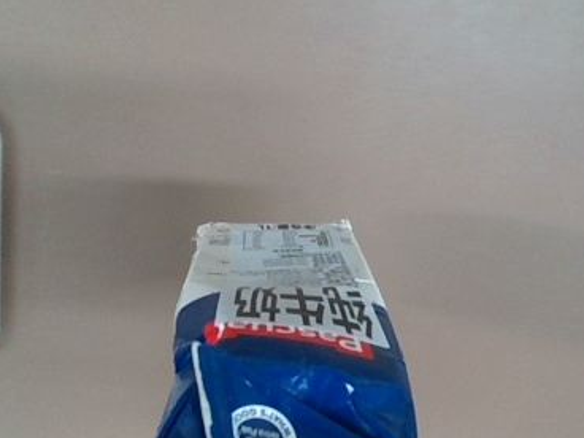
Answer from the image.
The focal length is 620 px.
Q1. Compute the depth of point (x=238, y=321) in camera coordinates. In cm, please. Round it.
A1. 18

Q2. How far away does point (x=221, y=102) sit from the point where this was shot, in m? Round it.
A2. 0.47

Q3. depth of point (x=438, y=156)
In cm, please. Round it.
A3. 48

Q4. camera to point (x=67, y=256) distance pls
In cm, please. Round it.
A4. 51

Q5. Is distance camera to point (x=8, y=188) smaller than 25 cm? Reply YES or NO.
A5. NO

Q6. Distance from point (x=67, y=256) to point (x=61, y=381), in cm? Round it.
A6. 12

